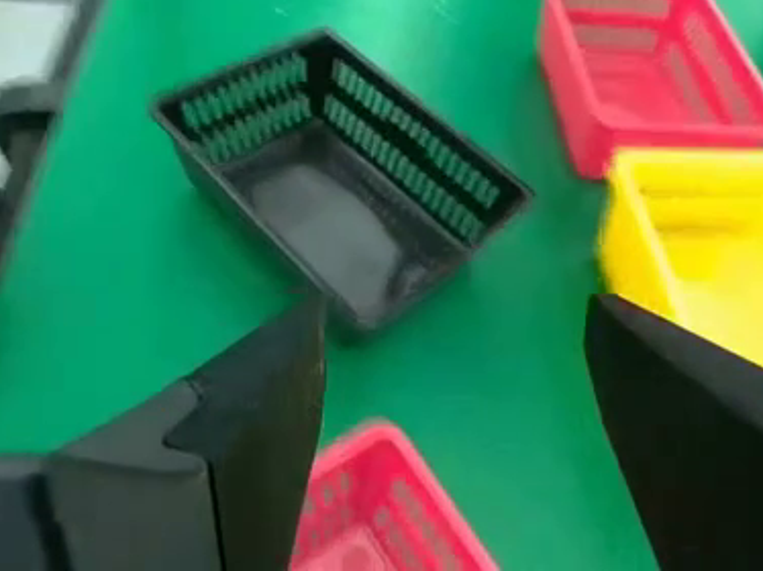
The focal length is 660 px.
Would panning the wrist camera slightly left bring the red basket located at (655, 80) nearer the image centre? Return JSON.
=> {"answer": "no"}
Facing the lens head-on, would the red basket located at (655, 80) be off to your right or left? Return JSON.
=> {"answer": "left"}
